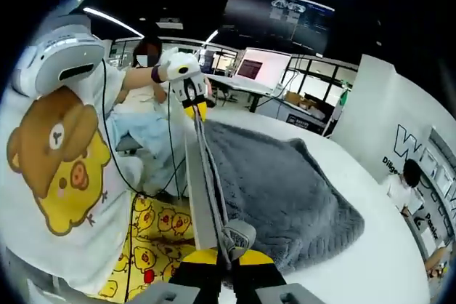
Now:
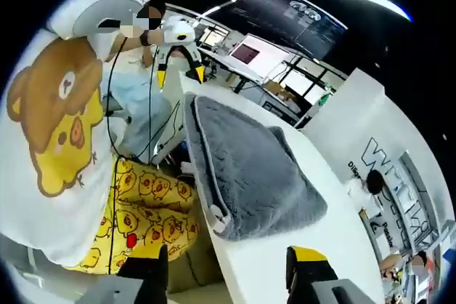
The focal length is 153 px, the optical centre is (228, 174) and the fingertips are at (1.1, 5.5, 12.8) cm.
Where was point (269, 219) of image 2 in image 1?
[284, 254]
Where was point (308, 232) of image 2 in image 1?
[340, 261]
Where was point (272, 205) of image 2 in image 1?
[291, 236]
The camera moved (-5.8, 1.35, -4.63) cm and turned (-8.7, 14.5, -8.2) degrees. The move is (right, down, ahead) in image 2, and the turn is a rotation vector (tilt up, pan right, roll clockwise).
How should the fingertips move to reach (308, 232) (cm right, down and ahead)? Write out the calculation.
Same point in image 1: (340, 261)
Lens distortion: too large to triangulate
Estimated depth ≈ 29.2 cm
Right of the camera ≈ 18.0 cm
Down from the camera ≈ 12.9 cm
Offset = (right, down, depth) − fingertips = (18.0, 12.9, 29.2) − (1.1, 5.5, 12.8) = (16.9, 7.4, 16.4) cm
Between the fingers? no
